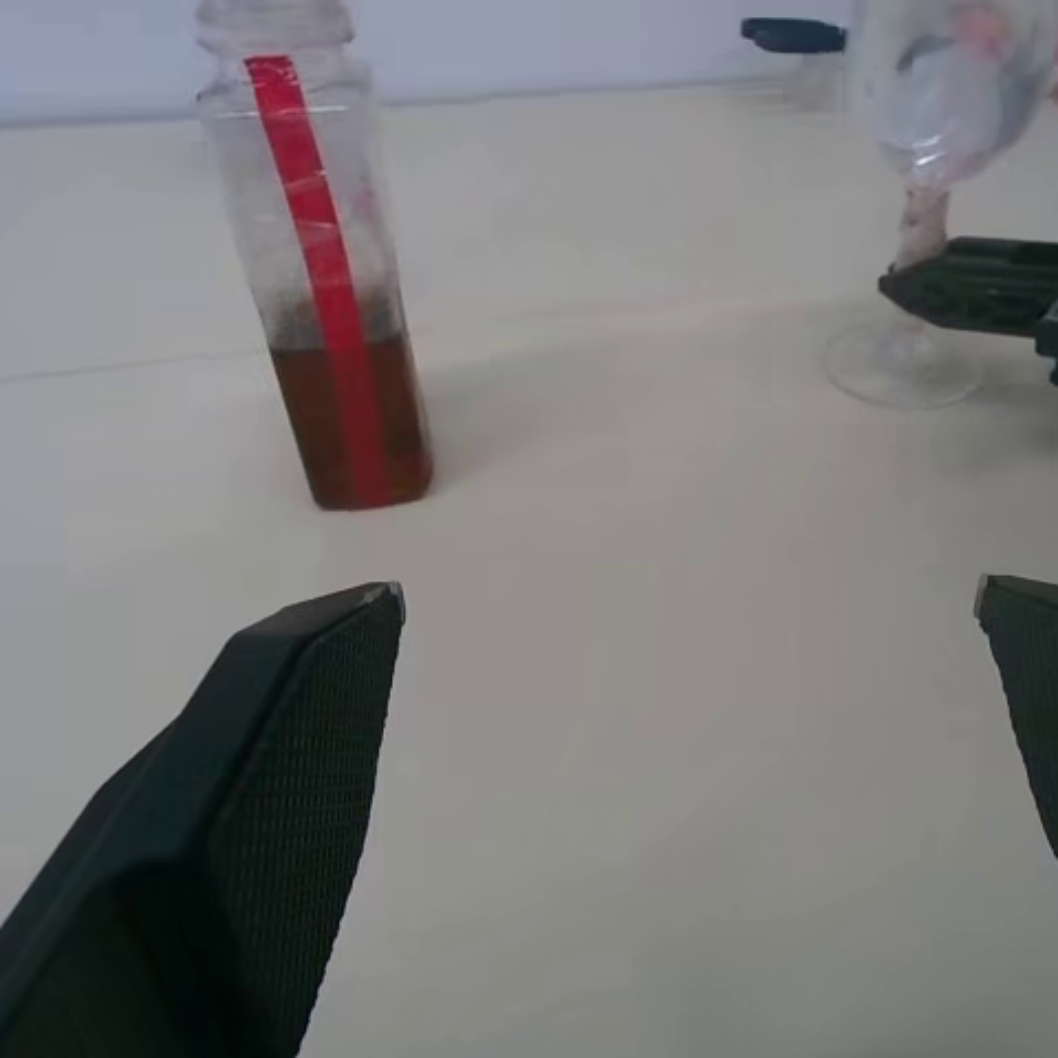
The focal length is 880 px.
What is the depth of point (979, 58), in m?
0.264
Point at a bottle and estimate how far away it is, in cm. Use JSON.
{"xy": [285, 111], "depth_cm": 21.5}
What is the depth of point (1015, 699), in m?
0.096
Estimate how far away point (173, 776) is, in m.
0.062
